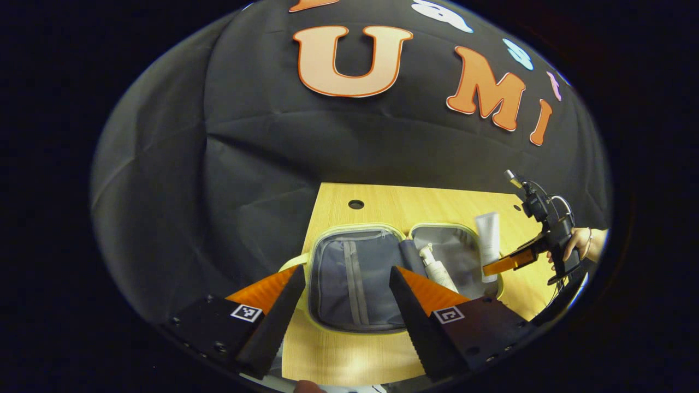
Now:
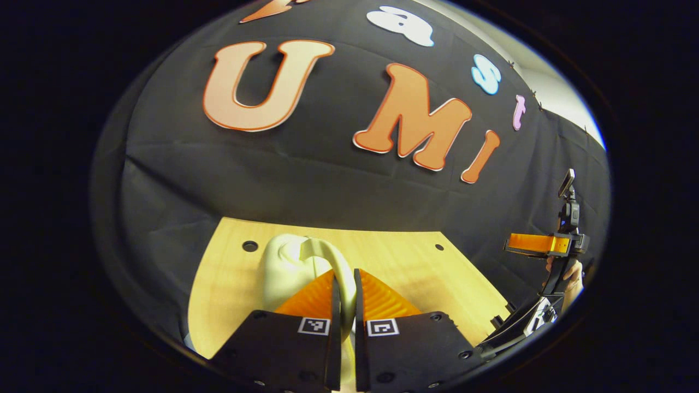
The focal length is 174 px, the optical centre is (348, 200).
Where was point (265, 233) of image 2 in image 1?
[367, 193]
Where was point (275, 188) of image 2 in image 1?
[381, 148]
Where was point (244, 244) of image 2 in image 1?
[350, 203]
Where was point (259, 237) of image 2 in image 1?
[362, 196]
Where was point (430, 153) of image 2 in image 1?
[504, 115]
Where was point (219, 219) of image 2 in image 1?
[318, 185]
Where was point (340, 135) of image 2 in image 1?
[436, 99]
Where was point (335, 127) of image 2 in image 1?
[431, 93]
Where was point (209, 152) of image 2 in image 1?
[313, 118]
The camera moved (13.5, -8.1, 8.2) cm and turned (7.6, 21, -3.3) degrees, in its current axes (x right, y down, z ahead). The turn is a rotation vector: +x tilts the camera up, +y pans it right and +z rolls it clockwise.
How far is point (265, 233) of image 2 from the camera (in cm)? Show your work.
Match in image 1: (367, 193)
Lens distortion: too large to triangulate
Estimated depth: about 58.0 cm
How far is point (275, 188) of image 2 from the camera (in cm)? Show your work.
Match in image 1: (381, 148)
Lens distortion: too large to triangulate
Estimated depth: about 51.2 cm
